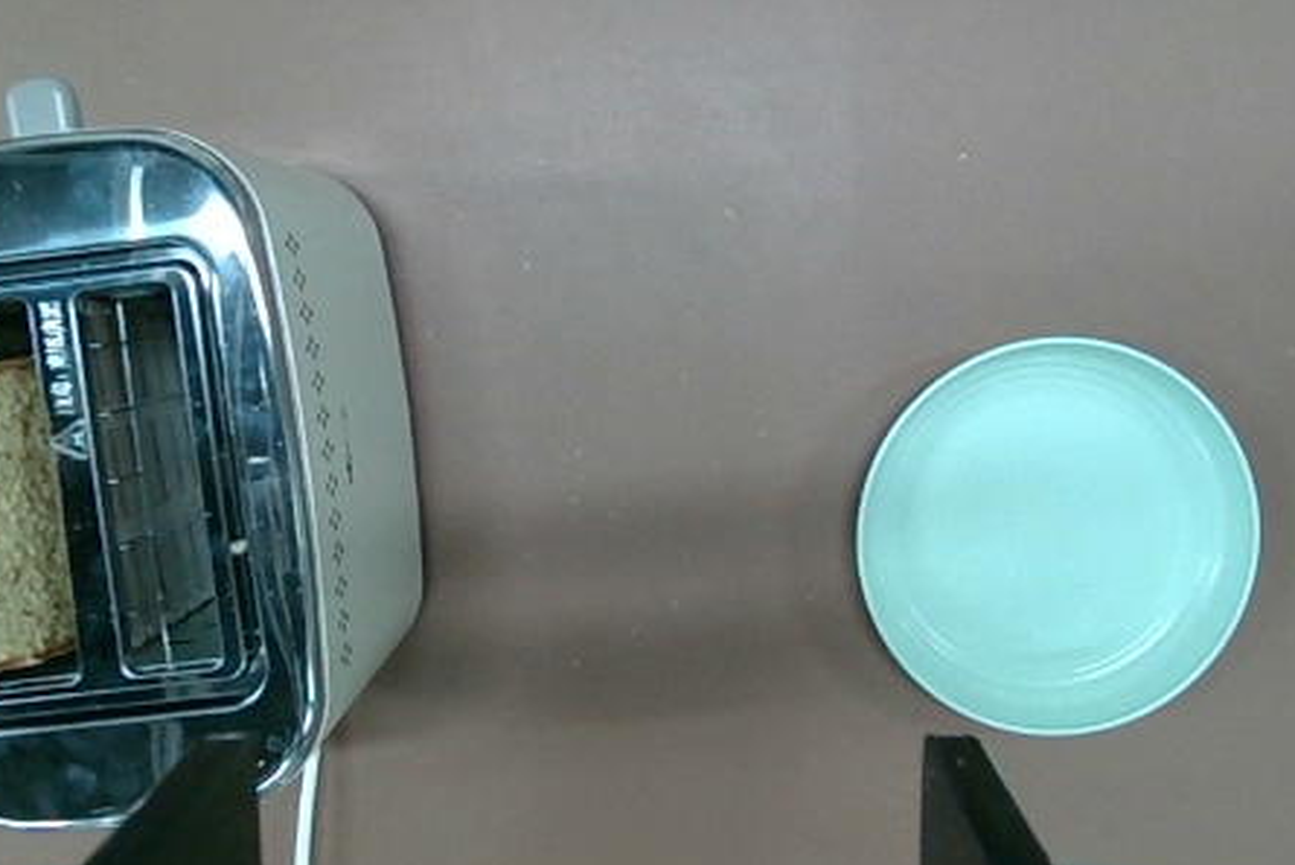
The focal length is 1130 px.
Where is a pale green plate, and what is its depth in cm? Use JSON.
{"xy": [1060, 534], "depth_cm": 56.9}
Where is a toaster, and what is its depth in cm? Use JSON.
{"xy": [164, 467], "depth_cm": 43.4}
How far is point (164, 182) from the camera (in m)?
0.389
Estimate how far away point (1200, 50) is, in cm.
56.3
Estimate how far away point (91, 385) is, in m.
0.401
